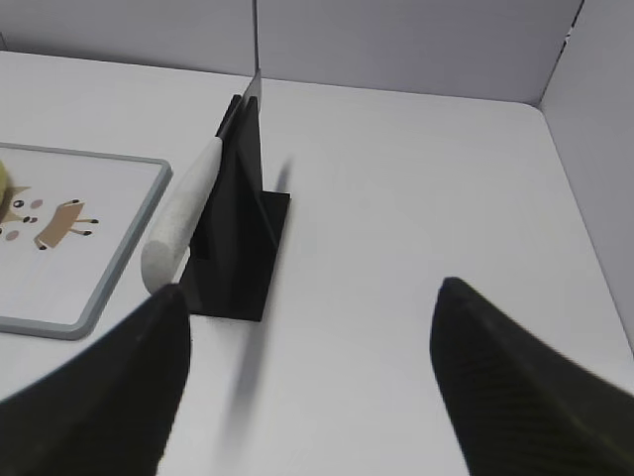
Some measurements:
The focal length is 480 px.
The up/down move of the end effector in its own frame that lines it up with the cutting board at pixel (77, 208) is 11.6 centimeters down.
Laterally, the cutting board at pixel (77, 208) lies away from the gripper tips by 22.6 centimeters left.
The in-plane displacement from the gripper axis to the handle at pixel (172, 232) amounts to 7.7 centimeters left and 4.6 centimeters down.
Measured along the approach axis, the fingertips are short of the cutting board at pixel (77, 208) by 35.0 centimeters.
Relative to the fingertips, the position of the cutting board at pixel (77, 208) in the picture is higher.
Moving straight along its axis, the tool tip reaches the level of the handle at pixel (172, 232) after 14.9 centimeters.
